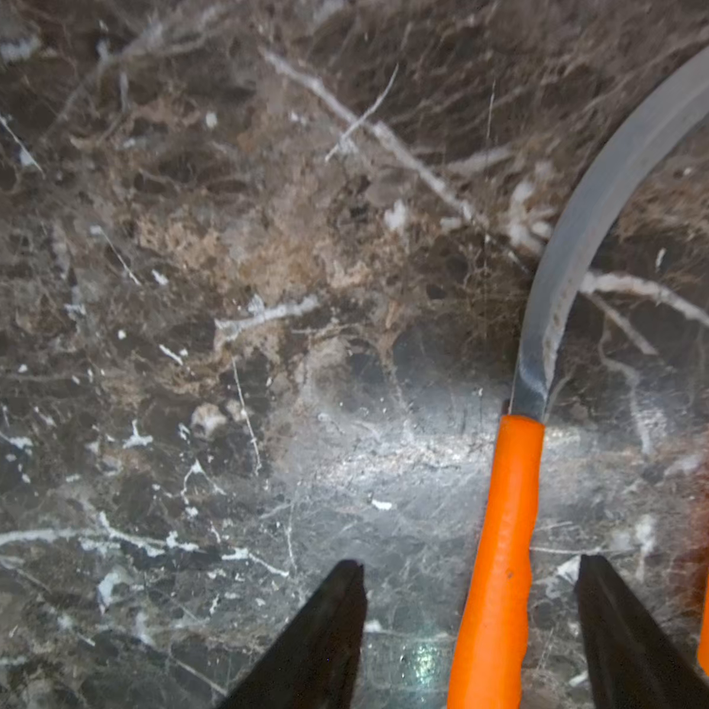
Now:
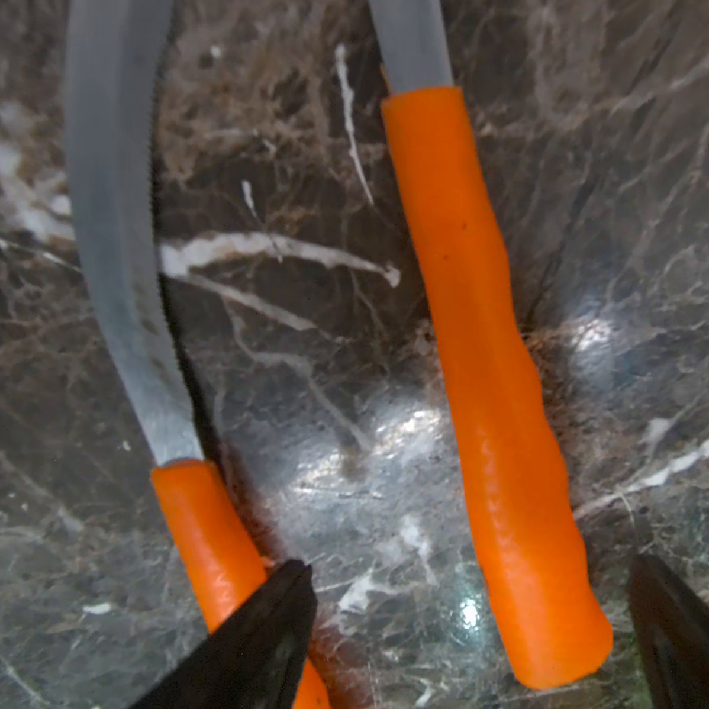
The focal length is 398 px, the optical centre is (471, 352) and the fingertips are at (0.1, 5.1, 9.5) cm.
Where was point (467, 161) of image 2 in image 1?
out of view
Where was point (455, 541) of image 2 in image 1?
[674, 549]
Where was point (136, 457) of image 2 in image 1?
[479, 402]
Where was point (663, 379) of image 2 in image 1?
out of view
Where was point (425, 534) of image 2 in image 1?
[654, 534]
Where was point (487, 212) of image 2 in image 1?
out of view
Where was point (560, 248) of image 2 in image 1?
out of view
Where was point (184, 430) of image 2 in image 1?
[541, 396]
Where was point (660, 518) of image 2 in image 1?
out of view
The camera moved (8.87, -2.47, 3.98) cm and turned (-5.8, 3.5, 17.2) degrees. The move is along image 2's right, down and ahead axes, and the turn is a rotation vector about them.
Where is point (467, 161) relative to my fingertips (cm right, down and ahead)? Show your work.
Same point in image 1: out of view, so can't triangulate
Depth by eye ~ 7.8 cm
Right of the camera ~ -0.1 cm
Down from the camera ~ -3.5 cm
From the fingertips = (right, down, depth) - fingertips = (-0.1, -3.5, 7.8) - (0.1, 5.1, 9.5) = (-0.2, -8.6, -1.7) cm
Between the fingers? no
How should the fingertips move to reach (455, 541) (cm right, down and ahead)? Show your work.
Same point in image 1: (674, 549)
Lens distortion: small
Corrected for the turn = (674, 549) rotated by (5.8, -3.5, -17.2) degrees = (678, 437)
Disparity in x = 678 - 455 = 223 px
Pixels from centre = 678 - 471 = 207 px
Depth = (focal length * move right - pixels from centre * move ahead) / disparity = (398 * 8.87 - 207 * 3.98) / 223 = (3530.26 - 823.86) / 223 = 2706.4 / 223 = 12.1 cm
Right of the camera ~ -0.5 cm
Down from the camera ~ 5.4 cm
From the fingertips = (right, down, depth) - fingertips = (-0.5, 5.4, 12.1) - (0.1, 5.1, 9.5) = (-0.6, 0.3, 2.6) cm
Between the fingers? no
